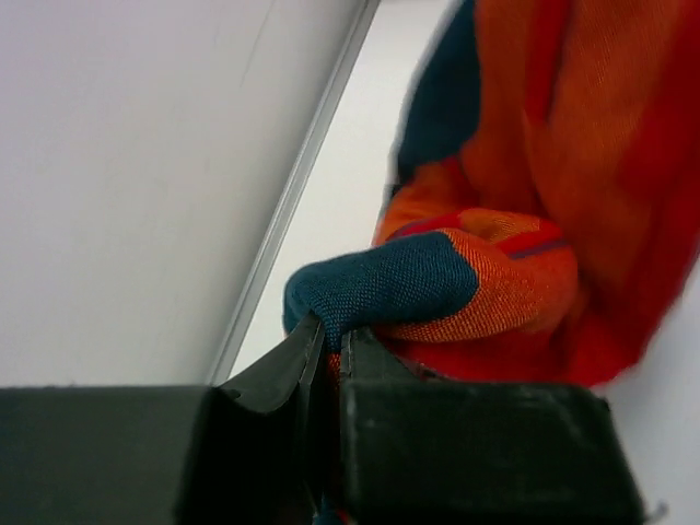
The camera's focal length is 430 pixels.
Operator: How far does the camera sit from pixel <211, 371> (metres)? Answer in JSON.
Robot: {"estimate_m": 0.716}
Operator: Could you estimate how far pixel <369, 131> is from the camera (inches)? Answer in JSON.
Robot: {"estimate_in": 27.4}
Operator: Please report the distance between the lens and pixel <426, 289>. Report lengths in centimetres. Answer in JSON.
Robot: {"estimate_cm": 12.6}
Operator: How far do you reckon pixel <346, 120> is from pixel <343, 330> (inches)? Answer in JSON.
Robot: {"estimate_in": 26.1}
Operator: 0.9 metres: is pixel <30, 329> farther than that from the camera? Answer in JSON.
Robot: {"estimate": false}
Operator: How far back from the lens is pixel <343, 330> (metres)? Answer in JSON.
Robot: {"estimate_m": 0.120}
